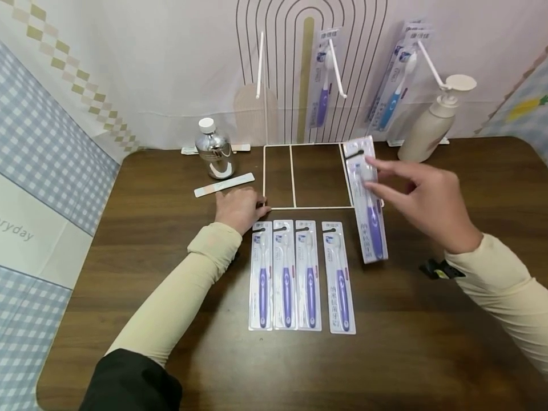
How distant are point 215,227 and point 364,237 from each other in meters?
0.25

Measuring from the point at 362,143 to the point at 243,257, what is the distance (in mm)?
315

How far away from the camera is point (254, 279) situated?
0.51 meters

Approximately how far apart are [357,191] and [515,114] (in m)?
0.50

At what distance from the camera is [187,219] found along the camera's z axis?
23.21 inches

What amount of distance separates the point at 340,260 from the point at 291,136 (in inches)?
13.91

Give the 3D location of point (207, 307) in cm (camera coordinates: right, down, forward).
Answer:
(-12.0, 20.3, 48.7)

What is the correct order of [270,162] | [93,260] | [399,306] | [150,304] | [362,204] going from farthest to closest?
[270,162] > [93,260] > [399,306] > [362,204] > [150,304]

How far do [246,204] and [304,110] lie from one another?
0.28 m

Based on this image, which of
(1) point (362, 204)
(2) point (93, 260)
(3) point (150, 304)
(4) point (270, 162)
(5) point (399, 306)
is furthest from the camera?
(4) point (270, 162)

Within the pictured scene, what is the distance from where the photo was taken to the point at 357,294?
487mm

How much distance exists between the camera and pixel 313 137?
2.250ft

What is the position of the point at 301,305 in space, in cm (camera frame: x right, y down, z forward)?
(4.7, 19.2, 47.5)

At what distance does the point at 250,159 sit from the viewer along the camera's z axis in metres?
0.68

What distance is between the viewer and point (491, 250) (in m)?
0.32

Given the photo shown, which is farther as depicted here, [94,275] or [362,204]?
[94,275]

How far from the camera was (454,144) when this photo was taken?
2.223 feet

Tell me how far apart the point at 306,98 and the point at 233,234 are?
1.169 feet

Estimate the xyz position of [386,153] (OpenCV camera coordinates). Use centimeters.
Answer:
(27.3, -14.1, 67.4)

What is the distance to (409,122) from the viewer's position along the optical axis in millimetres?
659

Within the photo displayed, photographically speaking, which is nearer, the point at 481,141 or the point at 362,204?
the point at 362,204

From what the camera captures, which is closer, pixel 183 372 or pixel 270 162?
pixel 183 372

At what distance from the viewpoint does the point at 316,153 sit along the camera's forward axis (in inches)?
27.29
